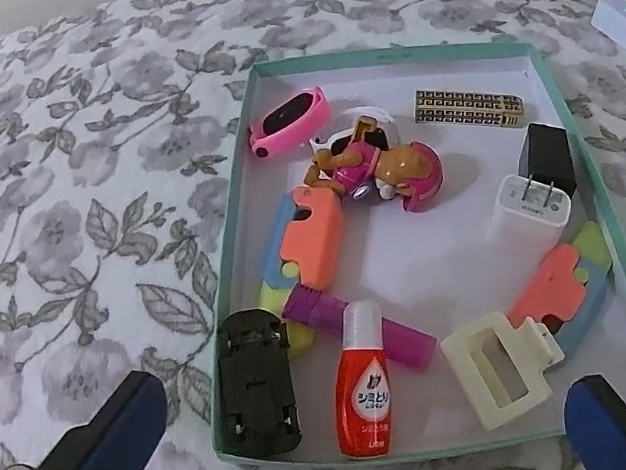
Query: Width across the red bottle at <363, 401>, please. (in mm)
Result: 24 millimeters
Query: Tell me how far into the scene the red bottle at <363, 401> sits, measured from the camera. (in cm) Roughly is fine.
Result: 21 centimeters
